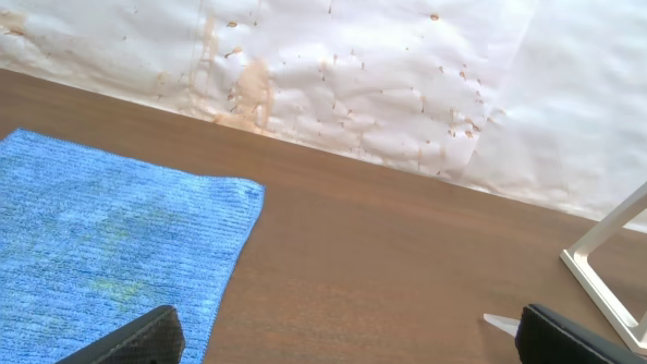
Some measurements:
[INFO] fingertip-to-cloth near (x=97, y=257) distance (millimetres): 293
